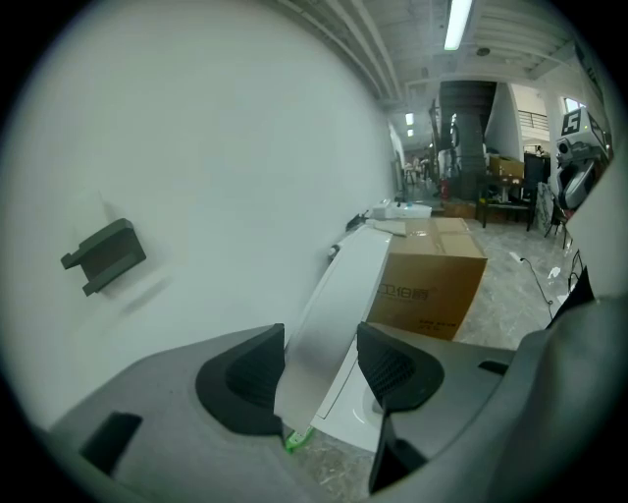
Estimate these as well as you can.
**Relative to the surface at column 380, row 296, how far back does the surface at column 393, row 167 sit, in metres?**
Approximately 2.02 m.

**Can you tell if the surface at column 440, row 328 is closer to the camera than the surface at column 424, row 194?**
Yes.

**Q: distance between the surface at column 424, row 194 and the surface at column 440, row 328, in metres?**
Approximately 3.33 m.

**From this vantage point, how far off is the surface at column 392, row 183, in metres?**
Approximately 2.67 m.

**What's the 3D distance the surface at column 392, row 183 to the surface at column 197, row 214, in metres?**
Approximately 3.21 m.

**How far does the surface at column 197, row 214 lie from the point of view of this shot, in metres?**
Approximately 0.34 m.

